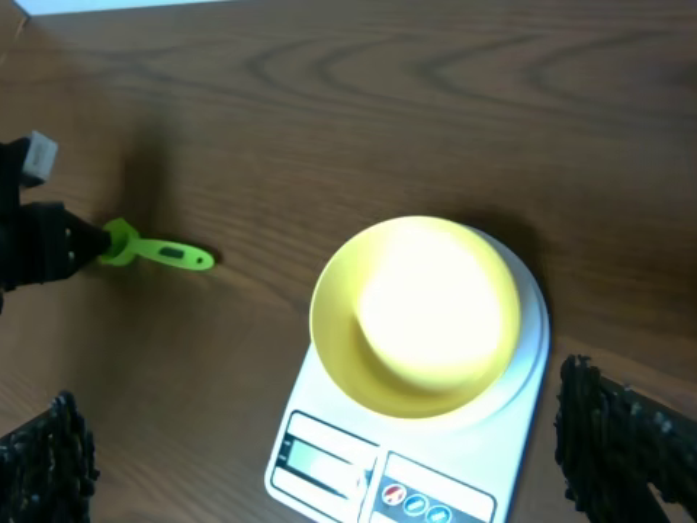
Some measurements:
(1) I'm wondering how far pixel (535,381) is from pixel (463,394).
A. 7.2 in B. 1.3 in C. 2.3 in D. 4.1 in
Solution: C.
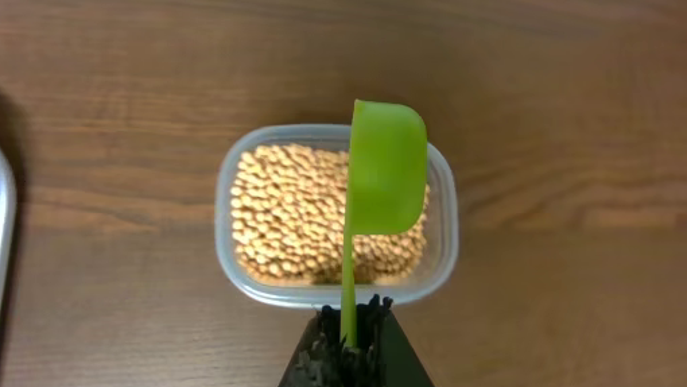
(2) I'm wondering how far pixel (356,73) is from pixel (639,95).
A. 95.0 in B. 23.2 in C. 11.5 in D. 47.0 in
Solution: C.
